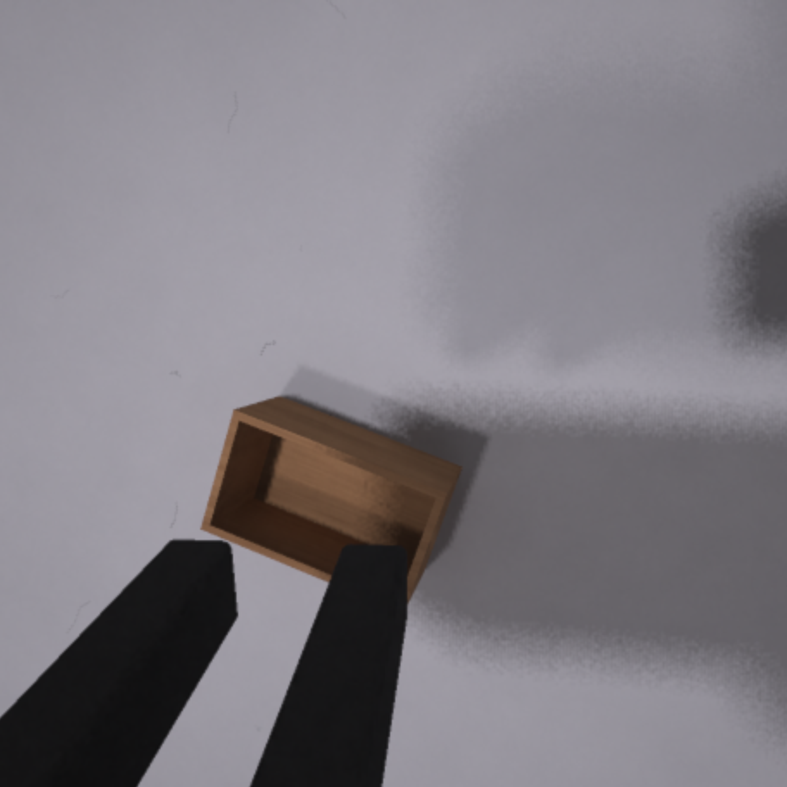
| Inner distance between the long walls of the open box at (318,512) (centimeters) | 3.4 |
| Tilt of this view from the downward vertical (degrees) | 16 |
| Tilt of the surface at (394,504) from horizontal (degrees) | 0 |
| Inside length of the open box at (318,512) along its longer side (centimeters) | 6.1 |
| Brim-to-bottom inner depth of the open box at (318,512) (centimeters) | 2.8 |
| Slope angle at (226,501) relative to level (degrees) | 90 |
